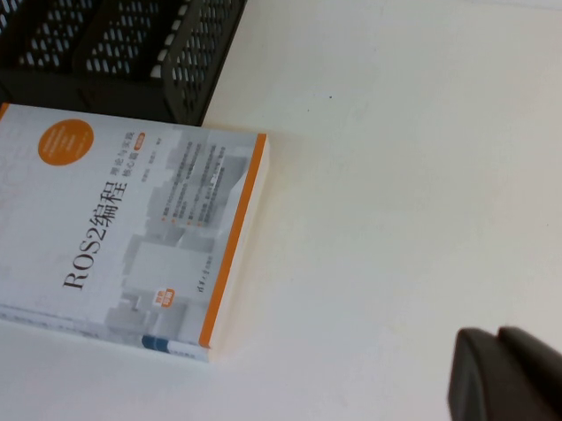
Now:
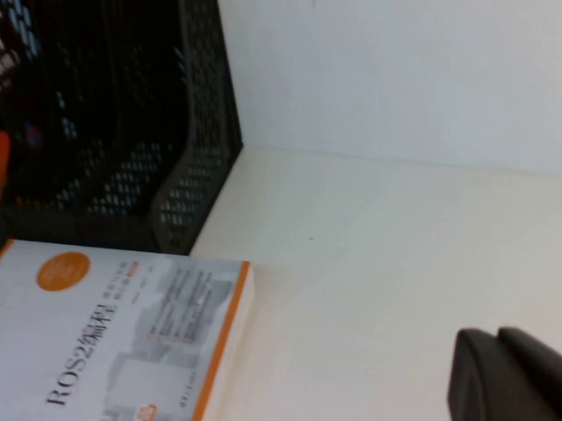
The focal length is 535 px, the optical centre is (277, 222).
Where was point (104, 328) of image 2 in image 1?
[116, 208]
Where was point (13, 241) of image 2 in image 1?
[9, 106]
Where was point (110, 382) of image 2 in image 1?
[126, 266]
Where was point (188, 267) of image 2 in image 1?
[200, 140]
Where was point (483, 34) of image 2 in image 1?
out of view
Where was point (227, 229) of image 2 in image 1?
[239, 88]
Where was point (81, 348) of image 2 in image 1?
[94, 229]
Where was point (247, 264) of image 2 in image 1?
[263, 137]
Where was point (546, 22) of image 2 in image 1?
out of view
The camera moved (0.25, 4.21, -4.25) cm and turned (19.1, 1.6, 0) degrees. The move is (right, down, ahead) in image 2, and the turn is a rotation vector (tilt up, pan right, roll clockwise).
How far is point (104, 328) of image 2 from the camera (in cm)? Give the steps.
In image 1: (116, 208)
Lens distortion: small
With the camera's turn undone = (116, 208) rotated by (-19.1, -1.6, 0) degrees = (91, 392)
Shift in y = 392 - 328 = 64 px
Pixels from centre = 392 - 222 = 170 px
Depth = (focal length * move down - pixels from centre * move ahead) / shift = (535 * 4.21 - 170 * (-4.25)) / 64 = (2252.35 - (-722.5)) / 64 = 2974.85 / 64 = 46.5 cm
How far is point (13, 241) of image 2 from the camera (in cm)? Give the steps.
In image 1: (9, 106)
Lens distortion: small
With the camera's turn undone = (9, 106) rotated by (-19.1, -1.6, 0) degrees = (-6, 286)
Shift in y = 286 - 241 = 45 px
Pixels from centre = 286 - 222 = 64 px
Depth = (focal length * move down - pixels from centre * move ahead) / shift = (535 * 4.21 - 64 * (-4.25)) / 45 = (2252.35 - (-272)) / 45 = 2524.35 / 45 = 56.1 cm
